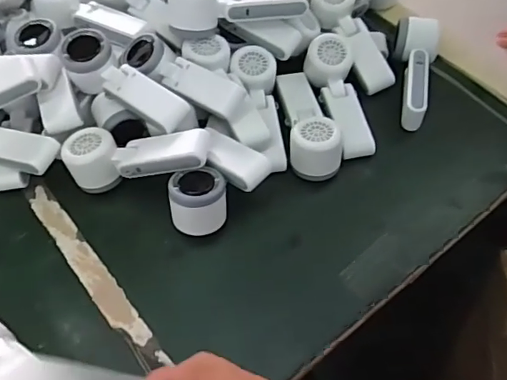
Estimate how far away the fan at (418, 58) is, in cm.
63.1
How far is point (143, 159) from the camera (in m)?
0.53
